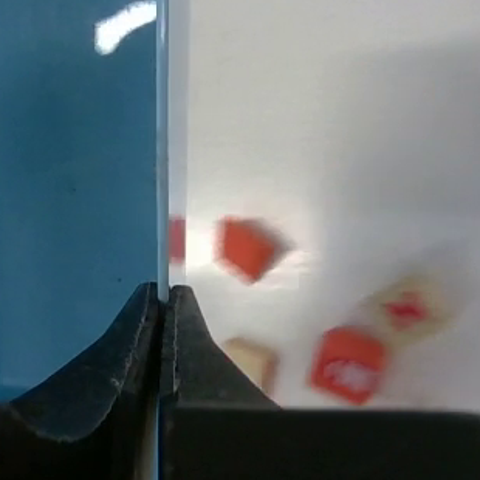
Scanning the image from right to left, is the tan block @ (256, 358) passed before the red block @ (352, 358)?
no
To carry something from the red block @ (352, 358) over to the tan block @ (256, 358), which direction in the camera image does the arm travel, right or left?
left
